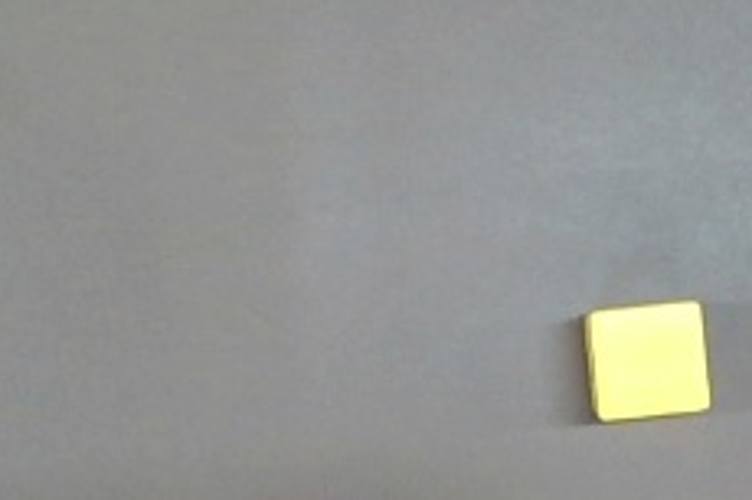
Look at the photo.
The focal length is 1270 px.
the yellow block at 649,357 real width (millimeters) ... 53
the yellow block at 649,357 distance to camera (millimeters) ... 573
